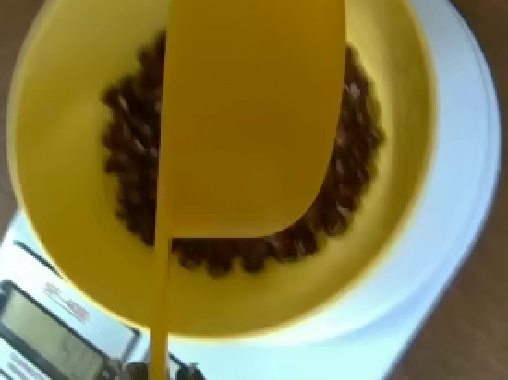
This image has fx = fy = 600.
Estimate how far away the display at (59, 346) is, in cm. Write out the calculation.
Actual size ~ 4.9 cm
Endpoints: (7, 303), (95, 376)
Size in pixels = sqrt((95 - 7)**2 + (376 - 303)**2) = 114 px
Depth = focal length * actual size / size in pixels = 600 * 4.9 / 114 = 25.8 cm
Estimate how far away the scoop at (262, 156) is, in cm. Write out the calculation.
Actual size ~ 2.8 cm
Endpoints: (162, 149), (328, 162)
Size in pixels = sqrt((328 - 162)**2 + (162 - 149)**2) = 167 px
Depth = focal length * actual size / size in pixels = 600 * 2.8 / 167 = 10.1 cm
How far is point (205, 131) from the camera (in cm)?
9.4
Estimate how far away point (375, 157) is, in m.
0.182
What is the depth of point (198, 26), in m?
0.094
